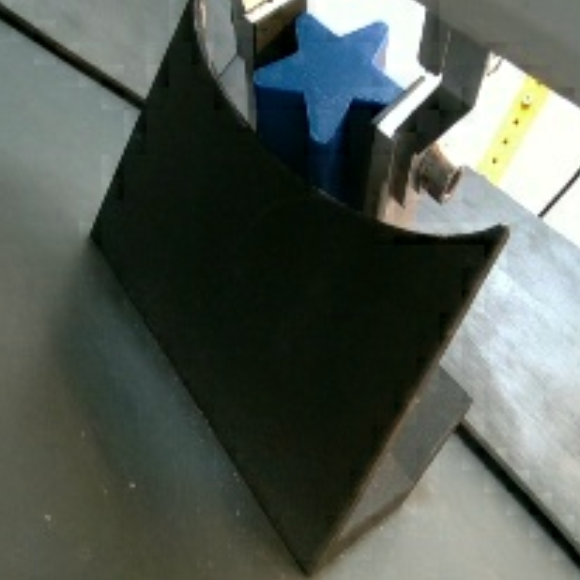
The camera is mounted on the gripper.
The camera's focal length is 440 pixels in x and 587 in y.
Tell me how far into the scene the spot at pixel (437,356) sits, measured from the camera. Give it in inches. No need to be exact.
It's about 4 in away.
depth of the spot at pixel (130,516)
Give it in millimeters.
The depth is 85 mm.
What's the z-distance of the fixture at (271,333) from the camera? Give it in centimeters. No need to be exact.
Roughly 12 cm.
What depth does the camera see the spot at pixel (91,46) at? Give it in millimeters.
382 mm, roughly.
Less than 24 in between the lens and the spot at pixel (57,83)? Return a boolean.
true
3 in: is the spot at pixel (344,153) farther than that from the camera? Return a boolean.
true
